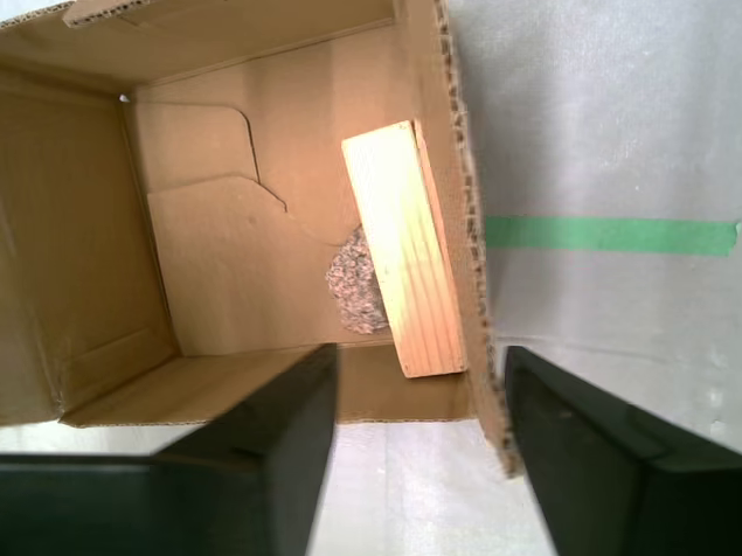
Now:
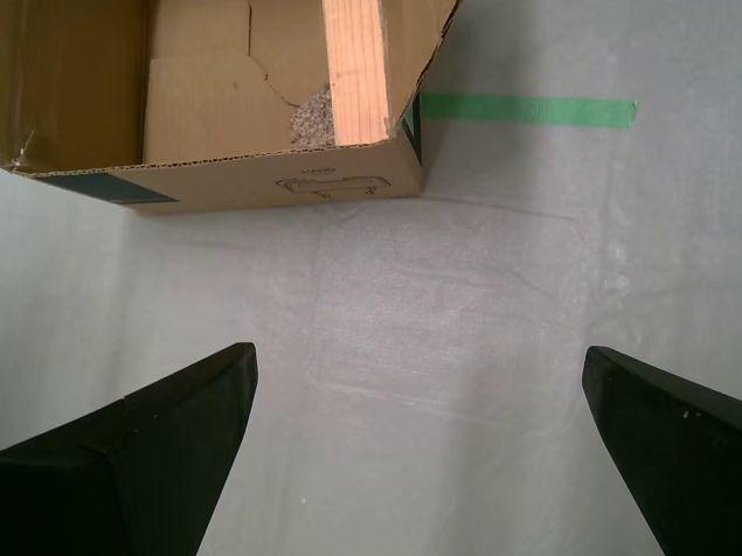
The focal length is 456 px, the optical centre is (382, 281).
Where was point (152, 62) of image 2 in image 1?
[149, 196]
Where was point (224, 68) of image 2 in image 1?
[234, 199]
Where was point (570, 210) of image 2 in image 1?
[657, 351]
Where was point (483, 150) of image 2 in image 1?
[552, 284]
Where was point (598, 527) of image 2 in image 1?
out of view
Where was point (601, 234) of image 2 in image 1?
[693, 376]
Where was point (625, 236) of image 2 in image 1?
[722, 378]
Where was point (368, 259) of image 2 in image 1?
hidden
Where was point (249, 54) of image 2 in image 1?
[259, 180]
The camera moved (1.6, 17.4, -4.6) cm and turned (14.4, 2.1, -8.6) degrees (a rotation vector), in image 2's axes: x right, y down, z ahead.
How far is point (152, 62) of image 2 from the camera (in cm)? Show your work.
Match in image 1: (149, 196)
Lens distortion: small
Without the rotation = (149, 196) rotated by (-14.4, -2.1, 8.6) degrees = (140, 276)
Disparity in y = 276 - 62 = 214 px
Pixels from centre = 276 - 281 = -5 px
Depth = (focal length × move down - pixels from centre × move ahead) / disparity = (456 × 17.4 - (-5) × (-4.6)) / 214 = (7934.4 - 23) / 214 = 7911.4 / 214 = 37.0 cm
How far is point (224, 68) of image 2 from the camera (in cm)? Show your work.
Match in image 1: (234, 199)
Lens distortion: small
Without the rotation = (234, 199) rotated by (-14.4, -2.1, 8.6) degrees = (224, 292)
Disparity in y = 292 - 68 = 224 px
Pixels from centre = 292 - 281 = 11 px
Depth = (focal length × move down - pixels from centre × move ahead) / disparity = (456 × 17.4 - 11 × (-4.6)) / 224 = (7934.4 - (-50.6)) / 224 = 7985 / 224 = 35.6 cm
